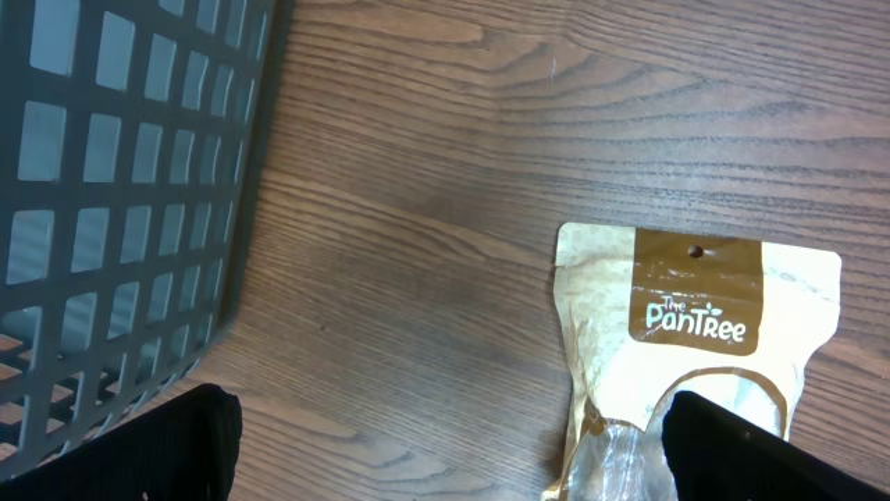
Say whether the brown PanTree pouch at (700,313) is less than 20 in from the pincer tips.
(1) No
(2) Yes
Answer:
(2) Yes
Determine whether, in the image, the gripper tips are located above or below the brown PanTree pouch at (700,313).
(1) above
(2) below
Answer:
(2) below
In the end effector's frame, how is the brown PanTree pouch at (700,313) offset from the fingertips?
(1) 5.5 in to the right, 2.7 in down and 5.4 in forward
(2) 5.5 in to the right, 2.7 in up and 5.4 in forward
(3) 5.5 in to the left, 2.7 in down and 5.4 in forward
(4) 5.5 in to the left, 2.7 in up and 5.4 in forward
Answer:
(1) 5.5 in to the right, 2.7 in down and 5.4 in forward
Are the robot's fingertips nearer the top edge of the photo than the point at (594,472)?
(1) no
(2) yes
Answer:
(2) yes
